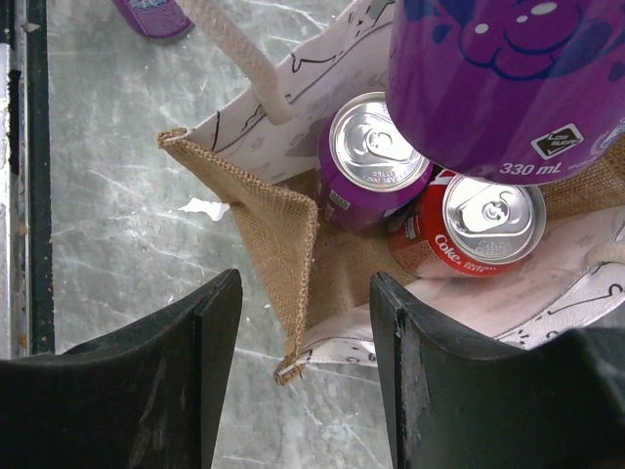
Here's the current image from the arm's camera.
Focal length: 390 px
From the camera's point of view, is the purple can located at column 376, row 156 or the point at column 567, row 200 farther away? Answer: The point at column 567, row 200.
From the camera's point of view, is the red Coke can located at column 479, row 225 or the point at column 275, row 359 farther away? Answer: The point at column 275, row 359.
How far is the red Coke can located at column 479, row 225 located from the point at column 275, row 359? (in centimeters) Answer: 18.1 centimeters.
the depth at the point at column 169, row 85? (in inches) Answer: 12.5 inches.
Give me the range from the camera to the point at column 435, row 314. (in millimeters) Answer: 100 millimeters.
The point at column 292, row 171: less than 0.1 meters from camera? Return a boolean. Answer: False
